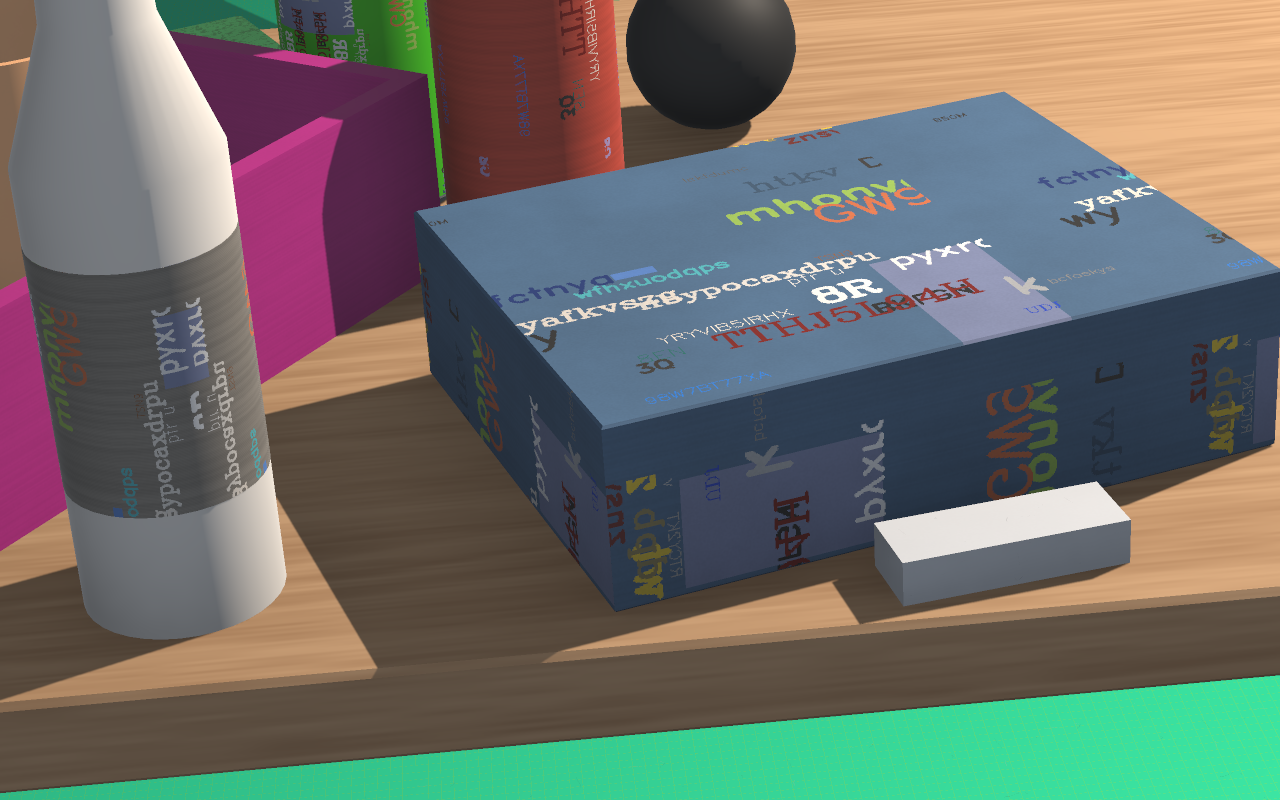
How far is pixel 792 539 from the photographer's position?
0.81m

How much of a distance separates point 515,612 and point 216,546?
0.287 ft

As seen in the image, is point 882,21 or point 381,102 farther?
point 882,21

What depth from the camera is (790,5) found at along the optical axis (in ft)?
4.14

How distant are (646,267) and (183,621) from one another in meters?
0.18

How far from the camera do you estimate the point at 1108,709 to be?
2.24 metres

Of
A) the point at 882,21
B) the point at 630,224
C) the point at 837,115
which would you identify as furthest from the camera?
the point at 882,21

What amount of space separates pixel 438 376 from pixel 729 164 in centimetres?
12.1

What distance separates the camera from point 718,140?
3.665 feet

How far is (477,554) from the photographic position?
82.8 cm

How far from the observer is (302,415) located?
36.15 inches

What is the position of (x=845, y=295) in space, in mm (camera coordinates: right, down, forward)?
(62, -32, 833)

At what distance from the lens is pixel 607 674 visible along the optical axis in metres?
0.78

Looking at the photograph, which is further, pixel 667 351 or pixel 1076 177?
pixel 1076 177

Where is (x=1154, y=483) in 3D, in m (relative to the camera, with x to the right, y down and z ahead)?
(0.157, 0.025, 0.842)

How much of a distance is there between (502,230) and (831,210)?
107 millimetres

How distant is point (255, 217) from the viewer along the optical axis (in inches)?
36.26
